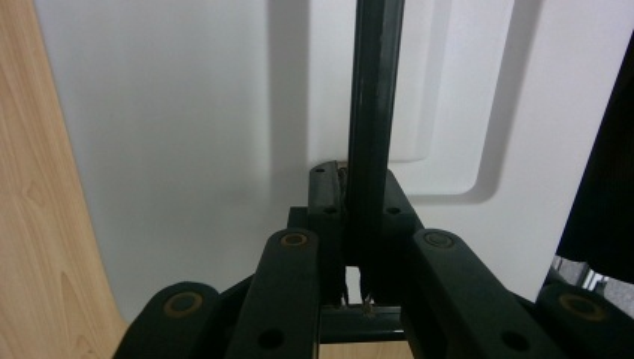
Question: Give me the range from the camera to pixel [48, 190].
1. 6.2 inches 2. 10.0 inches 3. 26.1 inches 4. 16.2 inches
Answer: 2. 10.0 inches

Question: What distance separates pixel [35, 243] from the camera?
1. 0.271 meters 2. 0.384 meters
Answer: 1. 0.271 meters

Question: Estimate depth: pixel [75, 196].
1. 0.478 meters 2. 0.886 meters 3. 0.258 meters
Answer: 3. 0.258 meters

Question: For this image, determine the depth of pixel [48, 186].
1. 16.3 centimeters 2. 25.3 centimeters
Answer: 2. 25.3 centimeters

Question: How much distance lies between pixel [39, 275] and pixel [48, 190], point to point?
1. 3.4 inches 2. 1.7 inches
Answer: 1. 3.4 inches

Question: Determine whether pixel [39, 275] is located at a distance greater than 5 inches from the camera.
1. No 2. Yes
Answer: 2. Yes

